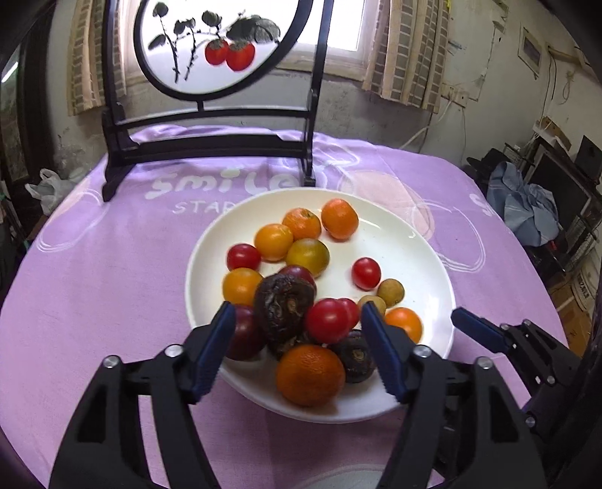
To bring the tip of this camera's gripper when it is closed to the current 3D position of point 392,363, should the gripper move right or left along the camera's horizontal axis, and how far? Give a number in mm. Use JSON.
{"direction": "right", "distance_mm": 35}

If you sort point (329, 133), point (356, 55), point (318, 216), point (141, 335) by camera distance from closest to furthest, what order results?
point (141, 335), point (318, 216), point (356, 55), point (329, 133)

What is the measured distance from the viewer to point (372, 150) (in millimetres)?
438

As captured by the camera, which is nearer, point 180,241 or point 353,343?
point 353,343

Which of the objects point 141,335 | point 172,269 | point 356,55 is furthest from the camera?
point 356,55

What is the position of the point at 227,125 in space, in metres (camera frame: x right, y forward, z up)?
(-0.301, 0.858, 0.522)

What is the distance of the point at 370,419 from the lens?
5.49 inches

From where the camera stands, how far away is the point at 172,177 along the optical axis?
32.2cm

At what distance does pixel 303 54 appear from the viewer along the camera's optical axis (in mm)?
671

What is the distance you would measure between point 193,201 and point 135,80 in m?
0.92

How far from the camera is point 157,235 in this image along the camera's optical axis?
238 mm

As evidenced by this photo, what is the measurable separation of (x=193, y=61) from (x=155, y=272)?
29.2 centimetres

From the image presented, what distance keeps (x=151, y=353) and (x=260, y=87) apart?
944mm

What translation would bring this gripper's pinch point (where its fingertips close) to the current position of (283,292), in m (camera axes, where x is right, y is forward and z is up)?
(-0.009, 0.009, 0.007)

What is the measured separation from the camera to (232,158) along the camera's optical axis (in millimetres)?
374

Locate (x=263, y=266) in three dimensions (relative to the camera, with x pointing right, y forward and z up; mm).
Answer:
(-33, 224, -19)

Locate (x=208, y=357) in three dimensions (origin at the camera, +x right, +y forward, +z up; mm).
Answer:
(-33, 75, -41)

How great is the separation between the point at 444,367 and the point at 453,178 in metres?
0.51

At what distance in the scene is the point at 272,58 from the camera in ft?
0.69

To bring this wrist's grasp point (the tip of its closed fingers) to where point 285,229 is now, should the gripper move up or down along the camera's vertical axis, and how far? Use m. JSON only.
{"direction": "up", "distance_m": 0.052}

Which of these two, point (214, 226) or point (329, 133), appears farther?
point (329, 133)

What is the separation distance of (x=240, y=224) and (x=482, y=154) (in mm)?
1398

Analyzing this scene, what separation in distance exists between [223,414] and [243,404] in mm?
19

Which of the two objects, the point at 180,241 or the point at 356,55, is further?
the point at 356,55

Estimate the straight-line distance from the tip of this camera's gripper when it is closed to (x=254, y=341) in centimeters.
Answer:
4.2

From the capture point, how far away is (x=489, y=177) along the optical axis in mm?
747

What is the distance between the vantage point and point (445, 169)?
0.45m
